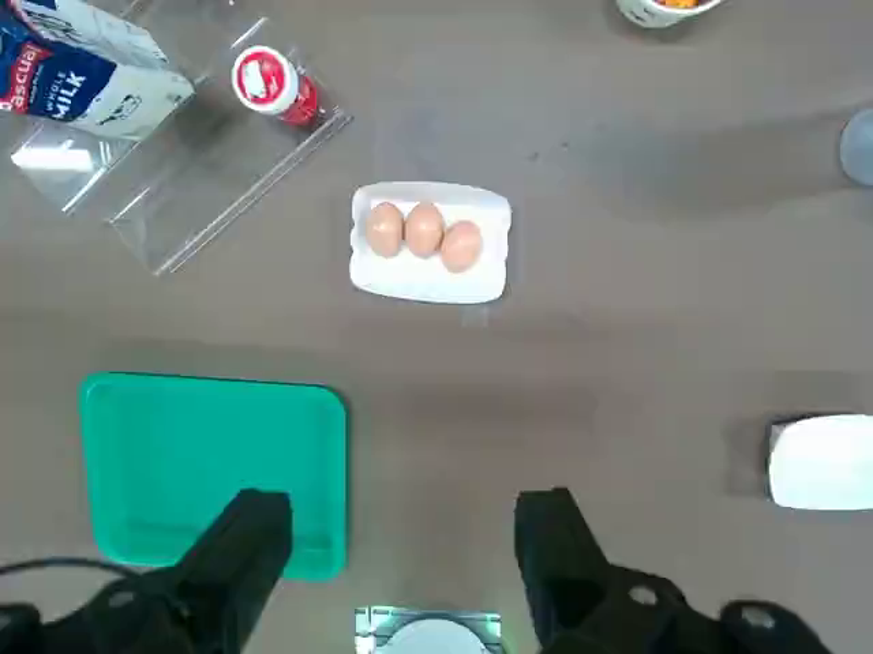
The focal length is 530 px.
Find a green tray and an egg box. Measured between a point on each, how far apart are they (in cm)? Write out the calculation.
Green tray: at (212, 465), depth ~ 67.4 cm
Egg box: at (430, 240), depth ~ 57.1 cm
Difference in the image plane ~ 39.1 cm
Depth difference = 67.4 - 57.1 = 10.3 cm
Total distance = sqrt(difference in the image plane**2 + depth difference**2) = sqrt(39.1**2 + 10.3**2) = 40.4 cm
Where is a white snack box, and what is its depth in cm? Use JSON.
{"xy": [823, 462], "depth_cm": 59.7}
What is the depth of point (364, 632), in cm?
71.5
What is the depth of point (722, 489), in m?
0.647
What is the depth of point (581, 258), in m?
0.598
